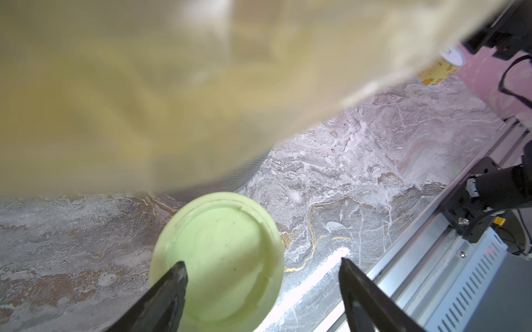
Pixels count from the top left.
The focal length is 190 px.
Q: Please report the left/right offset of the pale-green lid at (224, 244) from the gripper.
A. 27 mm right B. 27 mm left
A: B.
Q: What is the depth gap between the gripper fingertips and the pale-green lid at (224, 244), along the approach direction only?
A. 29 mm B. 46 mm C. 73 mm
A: A.
